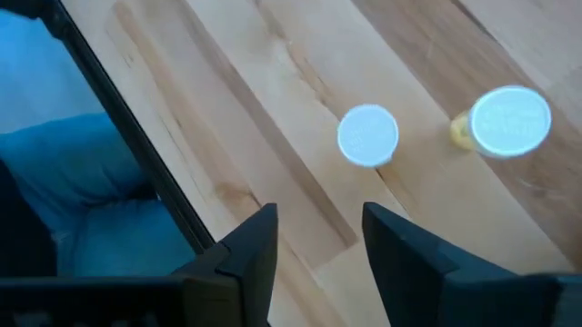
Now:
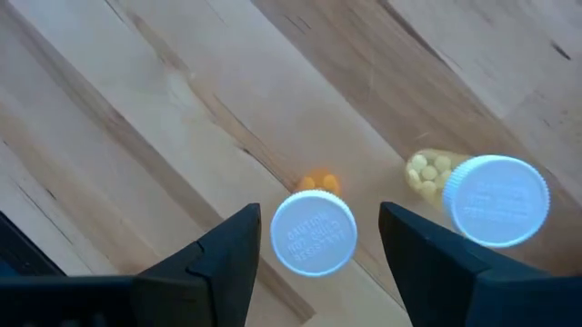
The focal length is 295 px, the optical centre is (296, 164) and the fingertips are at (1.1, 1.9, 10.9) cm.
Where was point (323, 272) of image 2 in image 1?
[369, 163]
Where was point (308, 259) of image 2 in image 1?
[362, 151]
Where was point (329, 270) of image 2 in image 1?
[374, 162]
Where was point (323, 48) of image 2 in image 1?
[393, 26]
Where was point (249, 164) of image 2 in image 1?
[324, 113]
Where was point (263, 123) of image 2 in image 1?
[339, 81]
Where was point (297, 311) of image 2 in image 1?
[343, 236]
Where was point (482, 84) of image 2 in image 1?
[528, 59]
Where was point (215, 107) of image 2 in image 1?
[304, 67]
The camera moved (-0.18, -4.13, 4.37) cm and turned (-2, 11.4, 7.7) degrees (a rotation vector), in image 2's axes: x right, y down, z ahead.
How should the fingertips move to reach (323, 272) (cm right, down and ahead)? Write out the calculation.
Match in image 1: (369, 163)
Lens distortion: small
With the camera's turn undone = (369, 163) rotated by (2, -11.4, -7.7) degrees = (308, 147)
Disparity in y = 147 - 272 = -125 px
Pixels from centre = 147 - 164 = -17 px
Depth = (focal length × move down - pixels from centre × move ahead) / disparity = (295 × (-4.13) - (-17) × 4.37) / (-125) = (-1218.35 - (-74.29)) / (-125) = -1144.06 / (-125) = 9.2 cm
Right of the camera = (x - centre x) × depth / focal length = (323 - 296) × 9.2 / 295 = 0.8 cm
Down from the camera = (y - centre y) × depth / focal length = (272 - 164) × 9.2 / 295 = 3.4 cm
Offset = (right, down, depth) - fingertips = (0.8, 3.4, 9.2) - (1.1, 1.9, 10.9) = (-0.3, 1.5, -1.7) cm
Between the fingers? yes
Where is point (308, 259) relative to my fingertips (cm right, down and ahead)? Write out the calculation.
Match in image 1: (362, 151)
Lens distortion: small
With the camera's turn undone = (362, 151) rotated by (2, -11.4, -7.7) degrees = (300, 136)
Disparity in y = 136 - 259 = -123 px
Pixels from centre = 136 - 164 = -28 px
Depth = (focal length × move down - pixels from centre × move ahead) / disparity = (295 × (-4.13) - (-28) × 4.37) / (-123) = (-1218.35 - (-122.36)) / (-123) = -1095.99 / (-123) = 8.9 cm
Right of the camera = (x - centre x) × depth / focal length = (308 - 296) × 8.9 / 295 = 0.4 cm
Down from the camera = (y - centre y) × depth / focal length = (259 - 164) × 8.9 / 295 = 2.9 cm
Offset = (right, down, depth) - fingertips = (0.4, 2.9, 8.9) - (1.1, 1.9, 10.9) = (-0.7, 1.0, -2.0) cm
Between the fingers? yes
